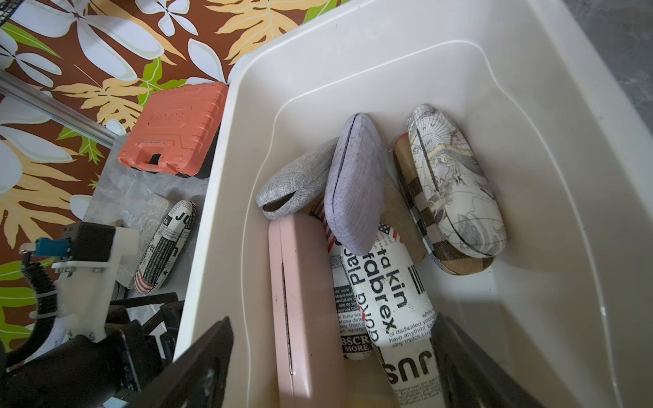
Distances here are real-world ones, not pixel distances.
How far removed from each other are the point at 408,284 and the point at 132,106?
2.676ft

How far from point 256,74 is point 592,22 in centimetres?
40.9

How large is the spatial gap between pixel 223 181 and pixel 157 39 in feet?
1.68

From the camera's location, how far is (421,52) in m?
0.20

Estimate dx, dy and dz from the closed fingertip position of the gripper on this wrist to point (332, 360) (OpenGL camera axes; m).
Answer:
(0.006, -0.077, -0.104)

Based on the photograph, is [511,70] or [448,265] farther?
[448,265]

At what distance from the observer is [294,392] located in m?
0.17

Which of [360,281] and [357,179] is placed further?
[360,281]

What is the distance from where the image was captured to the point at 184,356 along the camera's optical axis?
0.07 m

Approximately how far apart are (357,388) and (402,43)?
311mm

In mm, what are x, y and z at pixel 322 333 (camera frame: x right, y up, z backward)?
(-2, -103, -195)

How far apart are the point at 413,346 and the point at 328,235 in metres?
0.12

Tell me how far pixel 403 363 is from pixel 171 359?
0.646 ft

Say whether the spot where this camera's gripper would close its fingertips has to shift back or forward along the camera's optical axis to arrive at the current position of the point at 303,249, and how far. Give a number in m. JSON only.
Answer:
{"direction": "forward", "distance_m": 0.109}

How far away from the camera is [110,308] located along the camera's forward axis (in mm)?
226

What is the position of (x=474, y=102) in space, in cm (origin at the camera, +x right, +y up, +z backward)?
(13.7, 8.6, -20.9)

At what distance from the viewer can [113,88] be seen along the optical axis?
0.59 meters

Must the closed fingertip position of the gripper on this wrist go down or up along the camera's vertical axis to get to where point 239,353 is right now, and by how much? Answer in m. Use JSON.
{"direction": "down", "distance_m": 0.047}

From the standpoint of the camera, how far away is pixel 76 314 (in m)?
0.19

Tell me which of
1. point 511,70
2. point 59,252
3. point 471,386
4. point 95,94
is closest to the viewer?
point 471,386

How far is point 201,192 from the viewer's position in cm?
45.6

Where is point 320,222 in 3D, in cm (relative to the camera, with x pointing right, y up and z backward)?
(-0.4, -2.0, -25.5)

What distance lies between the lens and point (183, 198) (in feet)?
1.54

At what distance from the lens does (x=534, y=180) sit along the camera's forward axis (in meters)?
0.14

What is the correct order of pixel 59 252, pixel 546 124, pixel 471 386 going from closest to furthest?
pixel 471 386 → pixel 546 124 → pixel 59 252

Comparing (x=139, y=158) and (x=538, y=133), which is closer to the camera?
(x=538, y=133)

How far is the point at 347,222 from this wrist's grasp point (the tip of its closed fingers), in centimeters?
8.1
